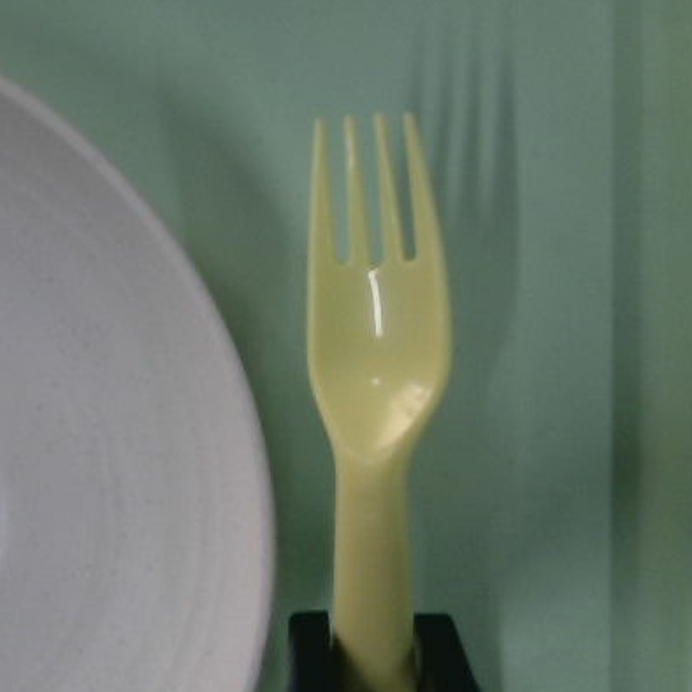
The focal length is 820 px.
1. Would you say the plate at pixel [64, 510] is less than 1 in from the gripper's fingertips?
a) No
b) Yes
a) No
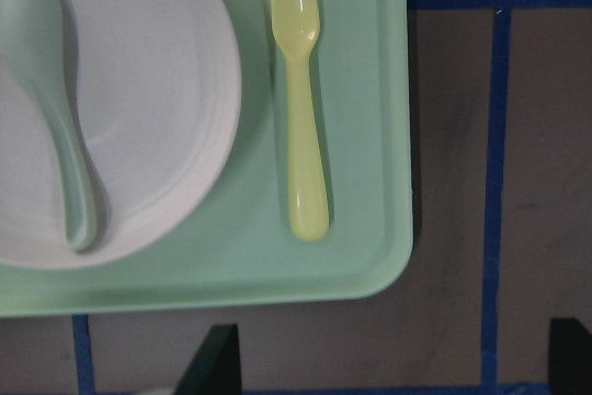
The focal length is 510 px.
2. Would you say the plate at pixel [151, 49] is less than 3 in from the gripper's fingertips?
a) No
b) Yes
a) No
